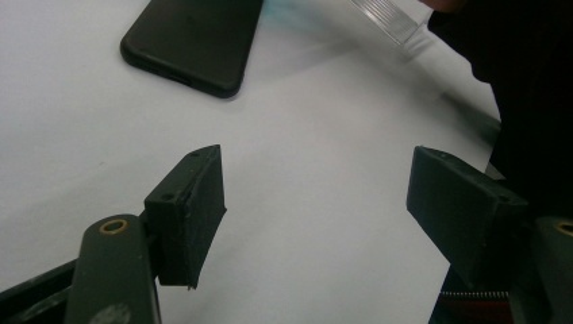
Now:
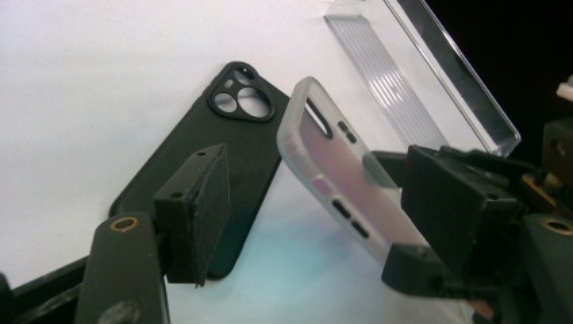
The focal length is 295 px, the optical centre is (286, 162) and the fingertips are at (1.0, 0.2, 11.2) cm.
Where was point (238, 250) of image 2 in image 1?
[241, 70]
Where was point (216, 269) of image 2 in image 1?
[224, 82]
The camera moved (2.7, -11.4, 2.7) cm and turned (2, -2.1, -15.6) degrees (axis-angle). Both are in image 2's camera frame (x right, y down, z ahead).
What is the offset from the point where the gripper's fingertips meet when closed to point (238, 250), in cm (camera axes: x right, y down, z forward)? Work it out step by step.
Same point in image 1: (241, 70)
Lens distortion: small
With the camera's turn undone = (241, 70) rotated by (-2, 2.1, 15.6) degrees = (277, 74)
Disparity in y = 74 − 250 = -176 px
Pixels from centre = 74 − 162 = -88 px
Depth = (focal length × move down − pixels from centre × move ahead) ÷ disparity = (295 × (-11.4) − (-88) × 2.7) ÷ (-176) = (-3363 − (-237.6)) ÷ (-176) = -3125.4 ÷ (-176) = 17.8 cm
Right of the camera = (x − centre x) × depth ÷ focal length = (238 − 286) × 17.8 ÷ 295 = -2.9 cm
Down from the camera = (y − centre y) × depth ÷ focal length = (250 − 162) × 17.8 ÷ 295 = 5.3 cm
Offset = (right, down, depth) − fingertips = (-2.9, 5.3, 17.8) − (1.0, 0.2, 11.2) = (-3.9, 5.1, 6.6) cm
Between the fingers? no
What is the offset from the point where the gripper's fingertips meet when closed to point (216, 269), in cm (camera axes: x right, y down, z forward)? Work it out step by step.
Same point in image 1: (224, 82)
Lens distortion: small
With the camera's turn undone = (224, 82) rotated by (-2, 2.1, 15.6) degrees = (258, 81)
Disparity in y = 81 − 269 = -188 px
Pixels from centre = 81 − 162 = -81 px
Depth = (focal length × move down − pixels from centre × move ahead) ÷ disparity = (295 × (-11.4) − (-81) × 2.7) ÷ (-188) = (-3363 − (-218.7)) ÷ (-188) = -3144.3 ÷ (-188) = 16.7 cm
Right of the camera = (x − centre x) × depth ÷ focal length = (216 − 286) × 16.7 ÷ 295 = -4.0 cm
Down from the camera = (y − centre y) × depth ÷ focal length = (269 − 162) × 16.7 ÷ 295 = 6.1 cm
Offset = (right, down, depth) − fingertips = (-4.0, 6.1, 16.7) − (1.0, 0.2, 11.2) = (-5.0, 5.9, 5.5) cm
Between the fingers? no
